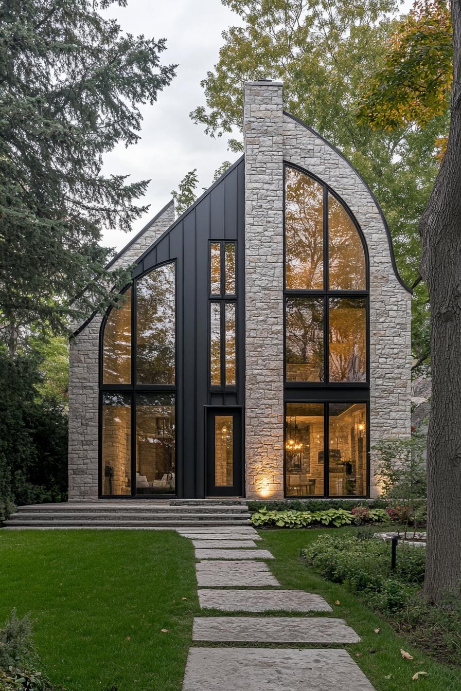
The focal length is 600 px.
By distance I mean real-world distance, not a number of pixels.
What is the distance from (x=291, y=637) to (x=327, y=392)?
910 centimetres

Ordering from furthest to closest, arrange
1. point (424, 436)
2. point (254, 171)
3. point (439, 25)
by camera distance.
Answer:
point (254, 171) → point (424, 436) → point (439, 25)

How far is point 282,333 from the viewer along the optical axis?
44.6 feet

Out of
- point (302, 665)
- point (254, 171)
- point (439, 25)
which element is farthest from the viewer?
point (254, 171)

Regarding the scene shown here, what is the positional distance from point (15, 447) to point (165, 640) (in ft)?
30.9

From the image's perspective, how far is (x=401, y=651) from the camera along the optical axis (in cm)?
442

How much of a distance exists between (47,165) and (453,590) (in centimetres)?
1078

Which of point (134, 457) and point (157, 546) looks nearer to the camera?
point (157, 546)

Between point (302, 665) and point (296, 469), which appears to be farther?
point (296, 469)

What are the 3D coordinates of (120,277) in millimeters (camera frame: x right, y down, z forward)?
(-2292, -1423, 12484)

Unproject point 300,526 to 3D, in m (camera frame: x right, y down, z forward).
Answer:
(1.36, 3.52, 11.66)

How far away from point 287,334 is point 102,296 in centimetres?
429

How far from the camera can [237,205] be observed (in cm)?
1407

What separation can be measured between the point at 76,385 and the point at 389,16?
1615 centimetres

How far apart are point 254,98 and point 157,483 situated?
9196 mm

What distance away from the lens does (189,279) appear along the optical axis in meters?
13.9

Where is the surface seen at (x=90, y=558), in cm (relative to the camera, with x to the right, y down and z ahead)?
(-186, 283, 796)

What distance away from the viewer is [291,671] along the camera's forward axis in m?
4.03

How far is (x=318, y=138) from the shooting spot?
1427cm

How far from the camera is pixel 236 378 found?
1370 cm

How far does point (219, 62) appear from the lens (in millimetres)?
20625

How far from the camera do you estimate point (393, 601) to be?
18.3 ft

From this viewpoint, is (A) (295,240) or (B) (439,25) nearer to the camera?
(B) (439,25)
